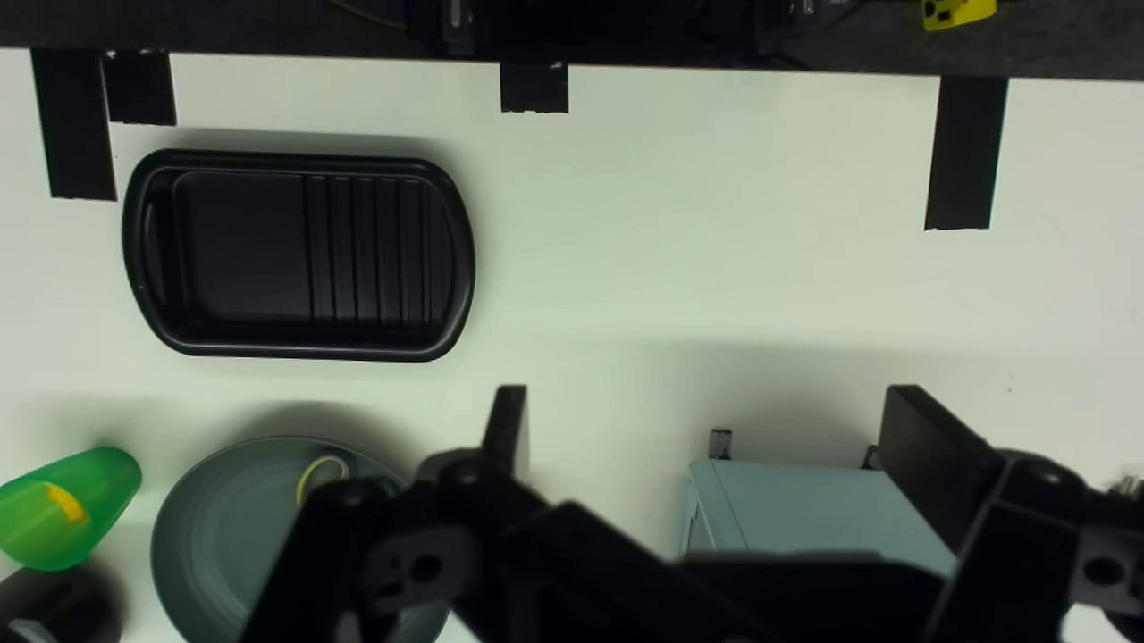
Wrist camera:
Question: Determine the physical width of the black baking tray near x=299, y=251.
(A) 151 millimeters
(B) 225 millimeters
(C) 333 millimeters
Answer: (A)

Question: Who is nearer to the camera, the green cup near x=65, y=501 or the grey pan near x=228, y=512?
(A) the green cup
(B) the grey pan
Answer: (A)

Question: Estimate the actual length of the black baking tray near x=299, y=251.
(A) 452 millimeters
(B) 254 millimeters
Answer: (B)

